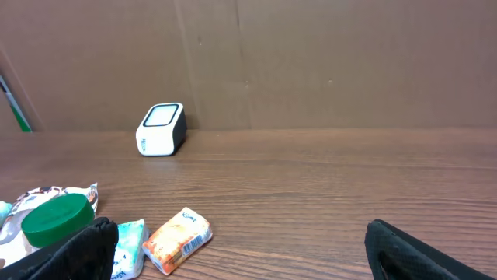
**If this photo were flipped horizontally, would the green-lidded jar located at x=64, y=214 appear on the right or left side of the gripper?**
Right

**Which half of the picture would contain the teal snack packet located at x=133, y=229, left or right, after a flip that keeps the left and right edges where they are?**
Left

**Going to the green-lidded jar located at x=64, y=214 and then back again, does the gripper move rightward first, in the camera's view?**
No

